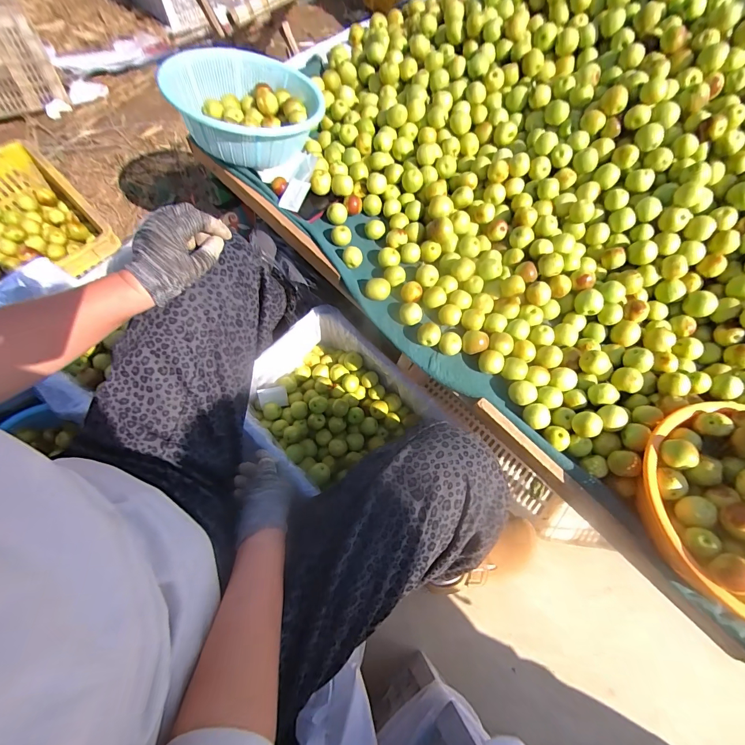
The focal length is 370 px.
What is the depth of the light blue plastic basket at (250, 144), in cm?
66.3
